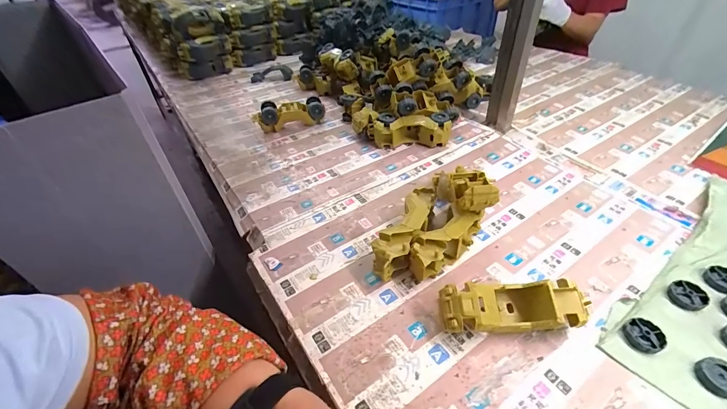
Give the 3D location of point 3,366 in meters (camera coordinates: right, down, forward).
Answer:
(-0.222, 0.100, 0.204)

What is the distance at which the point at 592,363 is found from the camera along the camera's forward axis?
38.0 cm

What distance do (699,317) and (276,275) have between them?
1.817ft

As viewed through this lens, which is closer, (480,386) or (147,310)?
(147,310)

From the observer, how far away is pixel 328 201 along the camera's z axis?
0.606 meters

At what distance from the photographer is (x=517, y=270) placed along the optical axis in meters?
0.482

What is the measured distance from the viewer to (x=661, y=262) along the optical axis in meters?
0.481

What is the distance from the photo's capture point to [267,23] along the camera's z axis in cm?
139.6

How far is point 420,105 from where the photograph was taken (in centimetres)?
78.8

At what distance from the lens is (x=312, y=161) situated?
0.726 meters

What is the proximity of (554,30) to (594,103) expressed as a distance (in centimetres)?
50.9

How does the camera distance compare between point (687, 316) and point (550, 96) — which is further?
point (550, 96)

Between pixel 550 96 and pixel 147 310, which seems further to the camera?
pixel 550 96

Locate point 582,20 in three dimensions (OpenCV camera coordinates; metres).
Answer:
(0.788, -0.663, 1.192)

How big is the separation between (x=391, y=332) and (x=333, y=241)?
0.178 m

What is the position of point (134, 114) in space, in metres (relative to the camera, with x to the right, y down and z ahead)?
(-0.302, -0.119, 0.437)

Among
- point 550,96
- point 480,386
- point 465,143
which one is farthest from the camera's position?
point 550,96

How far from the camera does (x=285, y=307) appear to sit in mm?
445

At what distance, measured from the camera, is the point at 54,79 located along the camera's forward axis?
3.711 feet

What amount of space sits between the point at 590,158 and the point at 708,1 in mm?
1480

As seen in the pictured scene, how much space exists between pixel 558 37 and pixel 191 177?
181.8 cm

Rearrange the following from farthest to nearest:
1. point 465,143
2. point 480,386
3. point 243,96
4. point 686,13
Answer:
point 686,13
point 243,96
point 465,143
point 480,386

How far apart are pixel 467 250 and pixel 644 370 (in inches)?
9.30
